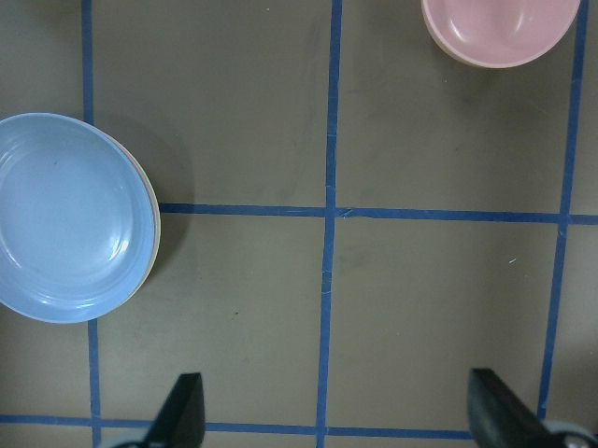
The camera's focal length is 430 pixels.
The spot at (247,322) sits forty-six centimetres from the camera.
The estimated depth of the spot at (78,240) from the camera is forty-four centimetres.
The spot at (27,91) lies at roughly forty-three centimetres from the camera.
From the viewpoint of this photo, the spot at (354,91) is forty-three centimetres away.
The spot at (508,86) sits forty-three centimetres from the camera.
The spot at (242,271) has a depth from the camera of forty-five centimetres.
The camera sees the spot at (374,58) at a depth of forty-three centimetres.
